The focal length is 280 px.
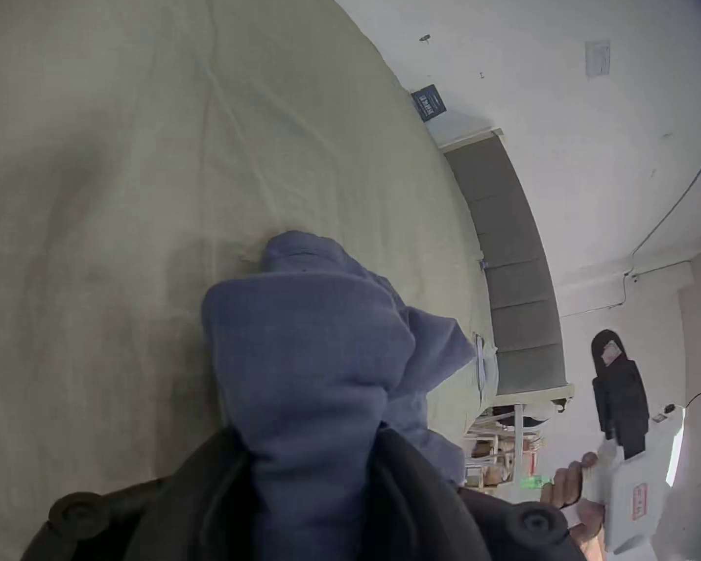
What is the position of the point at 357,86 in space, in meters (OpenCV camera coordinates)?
(0.018, -0.267, 0.326)

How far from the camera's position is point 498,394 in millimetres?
896

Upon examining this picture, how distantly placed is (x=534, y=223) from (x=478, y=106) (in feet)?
1.92

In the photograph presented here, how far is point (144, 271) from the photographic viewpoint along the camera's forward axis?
0.236 ft

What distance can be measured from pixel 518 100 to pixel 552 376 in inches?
46.72

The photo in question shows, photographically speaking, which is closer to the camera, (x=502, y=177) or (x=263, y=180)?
(x=263, y=180)

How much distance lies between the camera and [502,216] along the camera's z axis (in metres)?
1.05

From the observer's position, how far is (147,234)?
0.245ft

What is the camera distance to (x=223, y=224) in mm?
103

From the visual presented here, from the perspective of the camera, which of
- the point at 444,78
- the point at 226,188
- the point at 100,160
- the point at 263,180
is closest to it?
the point at 100,160

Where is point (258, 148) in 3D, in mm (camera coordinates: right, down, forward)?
(-47, -71, 132)

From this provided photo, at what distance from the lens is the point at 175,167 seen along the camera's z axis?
87 mm

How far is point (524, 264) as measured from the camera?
0.97 meters

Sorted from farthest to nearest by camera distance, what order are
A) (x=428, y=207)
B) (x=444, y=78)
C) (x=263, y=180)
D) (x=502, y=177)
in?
(x=502, y=177), (x=444, y=78), (x=428, y=207), (x=263, y=180)

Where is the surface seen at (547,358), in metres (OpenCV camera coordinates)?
(0.738, 0.270, 0.847)

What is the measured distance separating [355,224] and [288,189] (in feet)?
0.24

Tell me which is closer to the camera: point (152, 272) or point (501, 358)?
point (152, 272)

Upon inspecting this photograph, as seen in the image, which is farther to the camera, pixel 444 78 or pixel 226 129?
pixel 444 78

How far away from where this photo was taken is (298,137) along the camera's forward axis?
0.546ft

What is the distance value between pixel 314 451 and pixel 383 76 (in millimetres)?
758

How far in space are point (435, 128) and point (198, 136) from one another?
137.9 cm

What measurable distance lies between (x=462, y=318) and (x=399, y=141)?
371mm

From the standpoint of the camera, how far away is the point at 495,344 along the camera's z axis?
95.1cm
